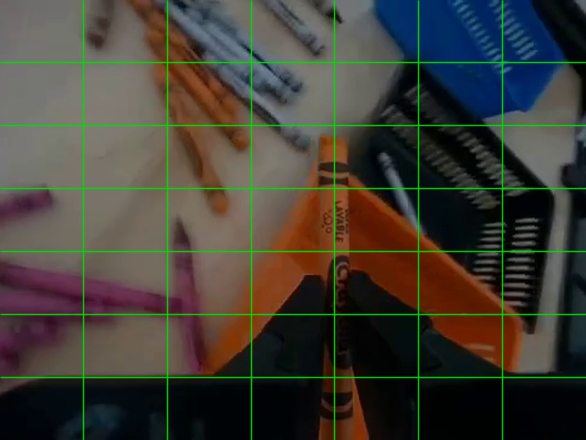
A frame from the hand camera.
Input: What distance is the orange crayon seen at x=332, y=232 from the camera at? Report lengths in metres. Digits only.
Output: 0.099
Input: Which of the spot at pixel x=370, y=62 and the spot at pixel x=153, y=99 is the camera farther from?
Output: spot at pixel x=370, y=62
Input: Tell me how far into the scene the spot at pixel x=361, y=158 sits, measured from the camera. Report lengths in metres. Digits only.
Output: 0.275
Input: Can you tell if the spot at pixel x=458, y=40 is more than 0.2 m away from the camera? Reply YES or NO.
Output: YES.
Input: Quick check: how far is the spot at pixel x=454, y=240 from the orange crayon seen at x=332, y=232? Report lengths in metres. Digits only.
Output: 0.232
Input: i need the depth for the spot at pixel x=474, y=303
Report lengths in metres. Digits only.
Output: 0.227
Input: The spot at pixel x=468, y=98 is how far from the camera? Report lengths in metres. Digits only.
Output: 0.310
